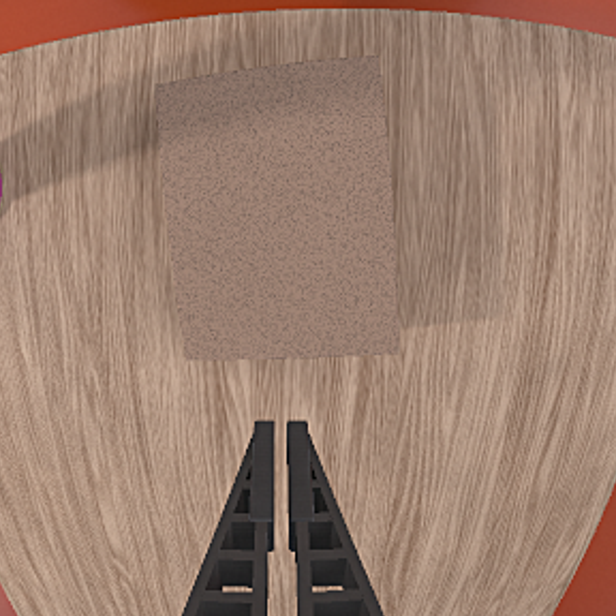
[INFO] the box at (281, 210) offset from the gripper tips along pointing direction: 21 cm
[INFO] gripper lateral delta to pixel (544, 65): 22 cm to the right
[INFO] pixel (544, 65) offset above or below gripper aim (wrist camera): 13 cm up
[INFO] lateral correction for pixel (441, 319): Right
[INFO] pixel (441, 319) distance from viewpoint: 37 cm
